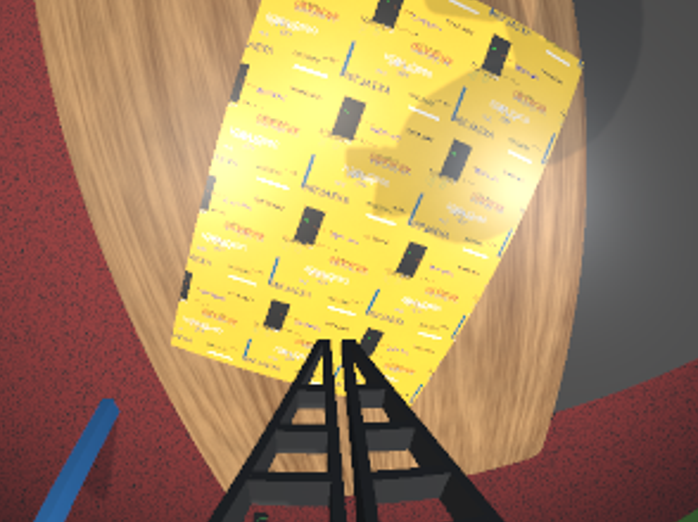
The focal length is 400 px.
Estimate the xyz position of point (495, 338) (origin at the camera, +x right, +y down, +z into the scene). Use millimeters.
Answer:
(108, 57, 279)

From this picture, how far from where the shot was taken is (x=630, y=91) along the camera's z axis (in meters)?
0.207

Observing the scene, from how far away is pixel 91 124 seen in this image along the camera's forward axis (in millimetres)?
194

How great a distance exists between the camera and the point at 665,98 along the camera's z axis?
0.685 ft

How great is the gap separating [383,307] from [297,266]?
0.052 meters

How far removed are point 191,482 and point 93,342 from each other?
0.885m

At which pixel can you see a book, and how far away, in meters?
(366, 169), 0.185 meters

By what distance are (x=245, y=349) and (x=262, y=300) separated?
0.122ft

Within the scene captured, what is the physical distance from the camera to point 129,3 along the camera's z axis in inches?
6.51

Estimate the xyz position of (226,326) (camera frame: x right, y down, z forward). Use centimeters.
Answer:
(-6.9, 3.8, 21.9)

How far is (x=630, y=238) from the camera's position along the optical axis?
0.254 m

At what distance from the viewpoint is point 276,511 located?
1.742 meters

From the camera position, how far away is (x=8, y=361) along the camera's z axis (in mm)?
1279

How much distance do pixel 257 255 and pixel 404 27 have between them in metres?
0.132

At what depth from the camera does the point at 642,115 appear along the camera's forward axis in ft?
0.701
